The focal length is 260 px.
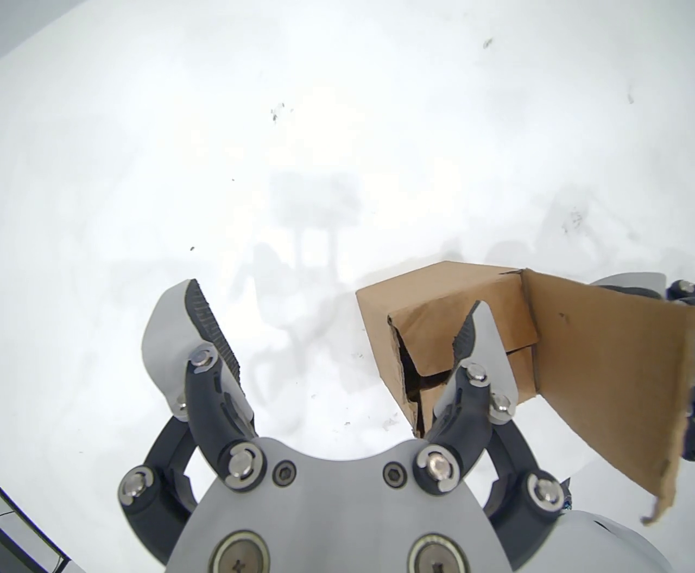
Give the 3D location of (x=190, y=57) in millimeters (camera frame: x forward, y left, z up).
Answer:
(166, 102, 163)

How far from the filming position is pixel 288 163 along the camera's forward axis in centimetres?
18.7

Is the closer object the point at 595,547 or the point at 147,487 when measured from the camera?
the point at 147,487

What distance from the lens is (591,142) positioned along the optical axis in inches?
8.42

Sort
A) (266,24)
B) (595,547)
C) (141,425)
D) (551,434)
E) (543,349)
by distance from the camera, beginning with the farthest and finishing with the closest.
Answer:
1. (595,547)
2. (551,434)
3. (141,425)
4. (266,24)
5. (543,349)

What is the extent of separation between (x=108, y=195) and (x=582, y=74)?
1.307 feet

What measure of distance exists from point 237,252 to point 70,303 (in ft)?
0.430

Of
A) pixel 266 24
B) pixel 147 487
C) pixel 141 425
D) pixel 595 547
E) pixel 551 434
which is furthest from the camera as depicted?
pixel 595 547

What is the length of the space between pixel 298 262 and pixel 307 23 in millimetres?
170

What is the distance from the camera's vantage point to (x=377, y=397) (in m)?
0.227

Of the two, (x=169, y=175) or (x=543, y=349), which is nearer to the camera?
(x=543, y=349)

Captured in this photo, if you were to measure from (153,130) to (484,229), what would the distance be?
0.857ft

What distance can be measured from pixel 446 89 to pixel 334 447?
1.018 feet

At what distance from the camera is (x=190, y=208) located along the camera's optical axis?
0.184m

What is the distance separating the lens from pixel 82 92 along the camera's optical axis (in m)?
0.161

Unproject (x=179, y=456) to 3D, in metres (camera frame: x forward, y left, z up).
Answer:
(0.079, 0.051, -0.052)

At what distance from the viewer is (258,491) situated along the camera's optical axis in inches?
2.12

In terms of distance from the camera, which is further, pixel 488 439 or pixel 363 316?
pixel 363 316

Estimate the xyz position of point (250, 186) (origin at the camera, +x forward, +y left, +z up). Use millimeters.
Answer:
(186, 64, 78)

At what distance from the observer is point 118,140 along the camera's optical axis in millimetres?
170

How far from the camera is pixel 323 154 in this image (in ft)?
0.621

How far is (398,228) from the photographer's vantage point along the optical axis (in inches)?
8.09

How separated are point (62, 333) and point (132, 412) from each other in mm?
81
